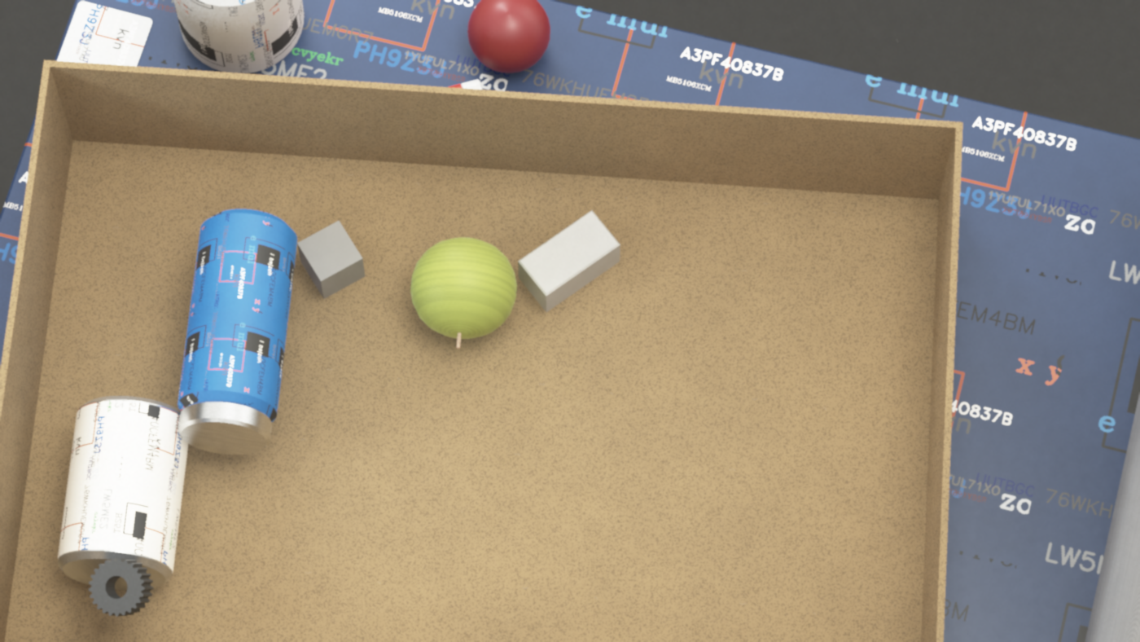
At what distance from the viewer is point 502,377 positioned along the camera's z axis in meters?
2.38

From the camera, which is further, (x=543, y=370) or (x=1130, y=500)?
(x=543, y=370)

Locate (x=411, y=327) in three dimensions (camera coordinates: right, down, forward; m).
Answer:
(-0.106, 0.005, 2.398)

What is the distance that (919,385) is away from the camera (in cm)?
238.3

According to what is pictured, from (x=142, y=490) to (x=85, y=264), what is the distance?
0.670ft

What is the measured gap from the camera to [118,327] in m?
2.40

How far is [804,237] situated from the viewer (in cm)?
242.2

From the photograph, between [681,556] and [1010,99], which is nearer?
[681,556]

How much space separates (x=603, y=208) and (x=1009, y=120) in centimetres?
28.6

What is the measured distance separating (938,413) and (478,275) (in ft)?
1.02

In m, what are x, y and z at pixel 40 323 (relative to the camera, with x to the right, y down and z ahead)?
(-0.350, 0.001, 2.370)

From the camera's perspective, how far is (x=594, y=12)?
2.49 metres

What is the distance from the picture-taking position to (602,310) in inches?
94.61

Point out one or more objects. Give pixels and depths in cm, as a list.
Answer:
- block (568, 261): 238.2 cm
- can (123, 488): 227.9 cm

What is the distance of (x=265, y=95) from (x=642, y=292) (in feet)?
0.93

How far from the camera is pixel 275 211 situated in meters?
2.43

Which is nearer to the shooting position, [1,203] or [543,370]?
[543,370]

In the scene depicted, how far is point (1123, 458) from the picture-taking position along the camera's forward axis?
2.37 meters
